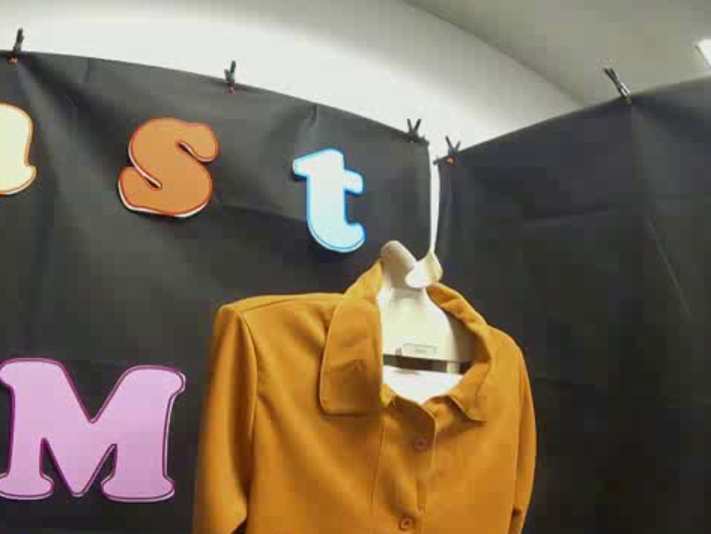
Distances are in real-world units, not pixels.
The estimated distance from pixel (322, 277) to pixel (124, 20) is 0.762 m.
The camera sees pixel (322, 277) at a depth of 0.991 m.
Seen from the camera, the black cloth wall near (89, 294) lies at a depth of 0.690 m.
